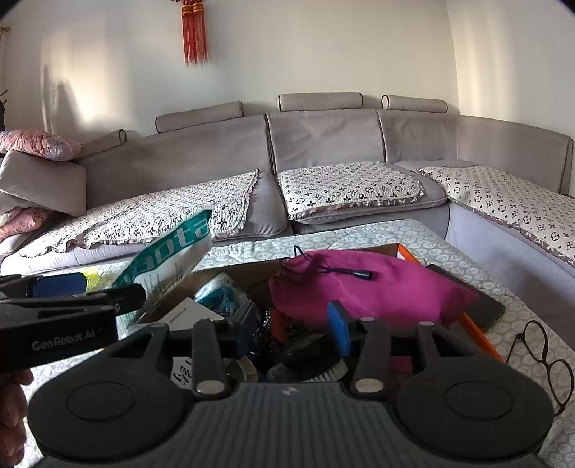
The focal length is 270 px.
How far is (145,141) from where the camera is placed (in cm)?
114.7

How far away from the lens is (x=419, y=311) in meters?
0.127

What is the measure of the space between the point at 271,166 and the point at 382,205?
0.669 meters

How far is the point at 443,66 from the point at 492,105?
425 mm

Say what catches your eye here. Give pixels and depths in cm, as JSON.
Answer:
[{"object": "magenta drawstring pouch", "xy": [363, 284], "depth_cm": 15.0}, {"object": "grey sofa", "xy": [323, 144], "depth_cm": 129.7}, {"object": "dark phone", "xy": [481, 300], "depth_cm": 25.6}]

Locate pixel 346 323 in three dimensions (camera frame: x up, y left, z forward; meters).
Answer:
(-0.028, -0.019, 0.094)

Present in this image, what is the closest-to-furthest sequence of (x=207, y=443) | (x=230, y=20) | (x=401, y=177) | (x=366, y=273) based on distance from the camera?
(x=207, y=443) < (x=366, y=273) < (x=401, y=177) < (x=230, y=20)

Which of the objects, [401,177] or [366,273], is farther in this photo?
[401,177]

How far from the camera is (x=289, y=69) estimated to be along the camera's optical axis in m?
1.176

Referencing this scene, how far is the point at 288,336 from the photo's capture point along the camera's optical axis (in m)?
0.166

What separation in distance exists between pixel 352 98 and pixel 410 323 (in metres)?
1.413

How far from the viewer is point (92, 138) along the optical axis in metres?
1.114

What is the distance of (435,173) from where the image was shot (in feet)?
3.173

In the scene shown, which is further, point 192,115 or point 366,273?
point 192,115

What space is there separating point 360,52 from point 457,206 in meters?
1.020

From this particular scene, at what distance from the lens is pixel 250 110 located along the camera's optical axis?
4.070 ft

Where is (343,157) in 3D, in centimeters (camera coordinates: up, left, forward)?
(46.6, -25.5, 132.5)

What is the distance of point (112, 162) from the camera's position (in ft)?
3.718
